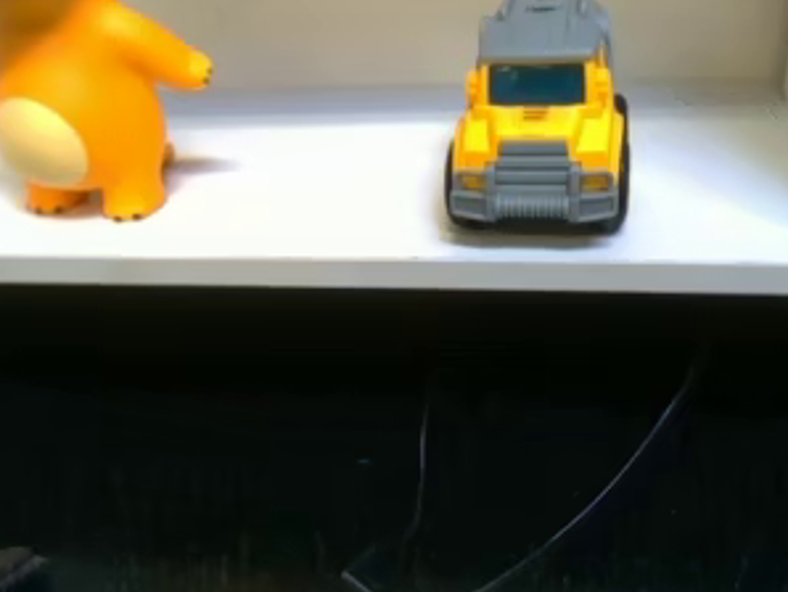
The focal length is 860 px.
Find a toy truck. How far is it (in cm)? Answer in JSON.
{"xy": [540, 154], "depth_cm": 28.0}
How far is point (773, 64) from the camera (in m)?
0.436
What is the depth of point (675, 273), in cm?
29.4
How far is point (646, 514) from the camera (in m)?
0.321
